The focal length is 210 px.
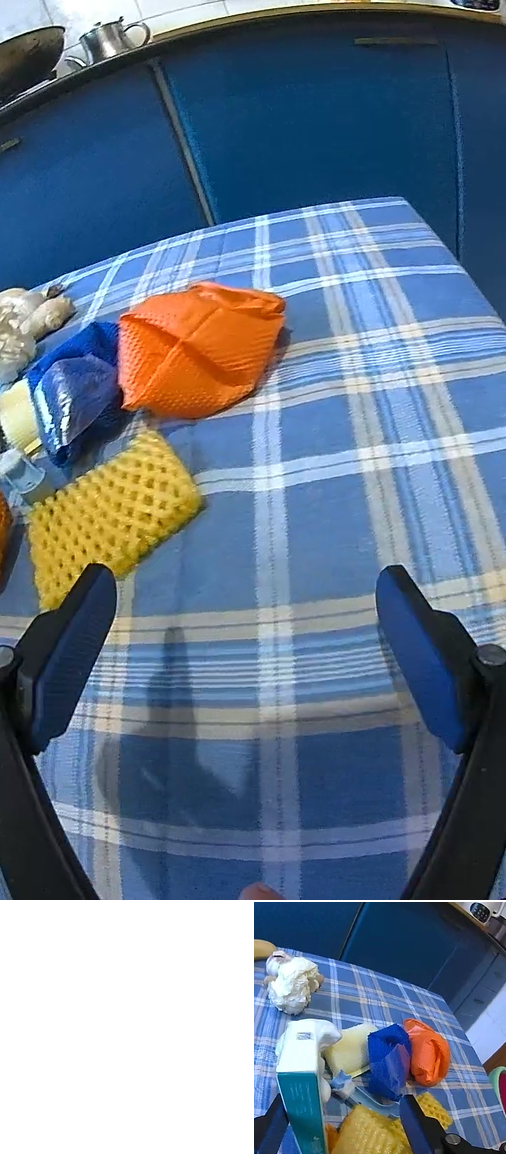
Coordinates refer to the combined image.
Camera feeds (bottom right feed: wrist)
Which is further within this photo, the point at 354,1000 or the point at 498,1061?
the point at 498,1061

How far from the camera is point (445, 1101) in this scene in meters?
0.260

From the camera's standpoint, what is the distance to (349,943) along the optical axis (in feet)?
1.955

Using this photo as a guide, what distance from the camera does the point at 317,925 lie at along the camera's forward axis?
0.505 m

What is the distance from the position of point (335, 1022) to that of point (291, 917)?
1.207ft

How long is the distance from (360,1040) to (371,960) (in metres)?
0.505

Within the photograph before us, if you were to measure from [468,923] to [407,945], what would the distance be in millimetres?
311

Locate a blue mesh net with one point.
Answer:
(389, 1062)

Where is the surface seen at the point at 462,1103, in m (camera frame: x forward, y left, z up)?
(0.275, -0.125, -0.107)

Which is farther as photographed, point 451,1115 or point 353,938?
point 353,938

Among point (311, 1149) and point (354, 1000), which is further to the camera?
point (354, 1000)

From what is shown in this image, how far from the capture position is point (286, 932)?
47.3cm

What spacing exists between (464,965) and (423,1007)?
661mm

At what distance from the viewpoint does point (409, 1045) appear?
0.253 m

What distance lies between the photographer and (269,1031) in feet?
0.689

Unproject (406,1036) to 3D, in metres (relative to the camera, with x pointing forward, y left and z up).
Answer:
(0.252, -0.032, -0.011)

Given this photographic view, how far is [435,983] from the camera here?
3.083 ft

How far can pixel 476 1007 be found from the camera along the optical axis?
4.420 ft
